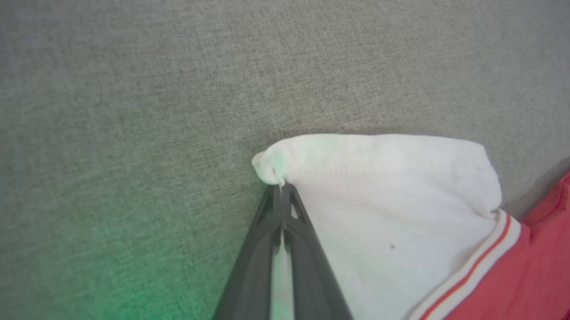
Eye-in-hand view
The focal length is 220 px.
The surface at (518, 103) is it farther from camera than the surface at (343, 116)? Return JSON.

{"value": true}

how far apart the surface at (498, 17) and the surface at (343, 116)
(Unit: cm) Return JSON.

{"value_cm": 19.7}

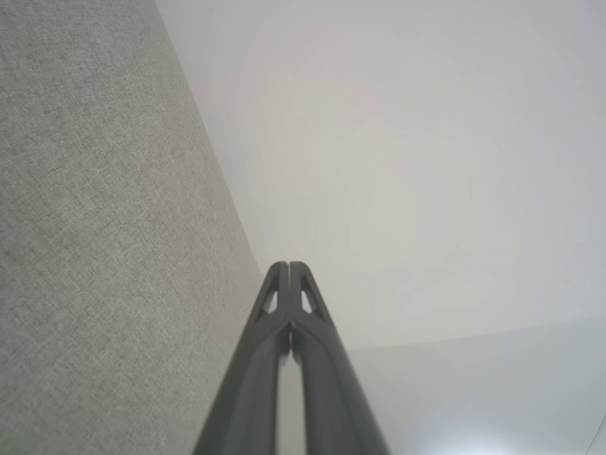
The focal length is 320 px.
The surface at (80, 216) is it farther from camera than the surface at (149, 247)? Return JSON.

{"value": false}

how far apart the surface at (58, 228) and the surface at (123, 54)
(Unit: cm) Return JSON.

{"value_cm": 17.1}

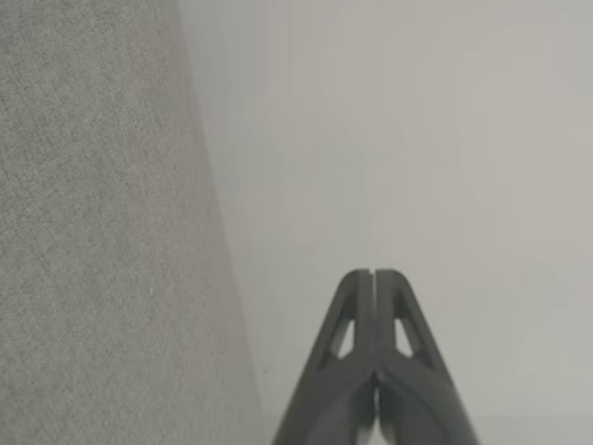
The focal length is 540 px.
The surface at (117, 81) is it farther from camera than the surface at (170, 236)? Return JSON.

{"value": false}

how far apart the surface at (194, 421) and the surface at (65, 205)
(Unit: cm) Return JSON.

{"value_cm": 18.6}

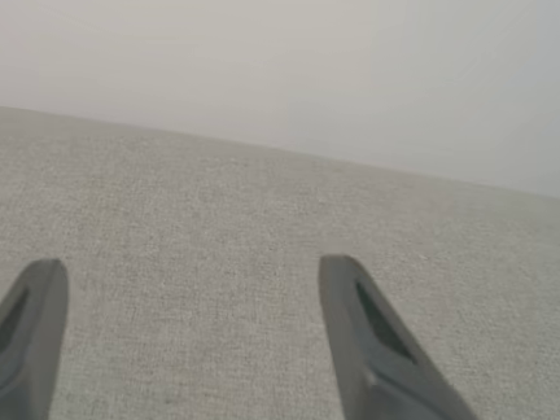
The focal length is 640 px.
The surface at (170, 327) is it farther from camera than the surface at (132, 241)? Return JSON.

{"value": false}

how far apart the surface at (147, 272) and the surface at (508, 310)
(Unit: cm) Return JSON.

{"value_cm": 20.1}

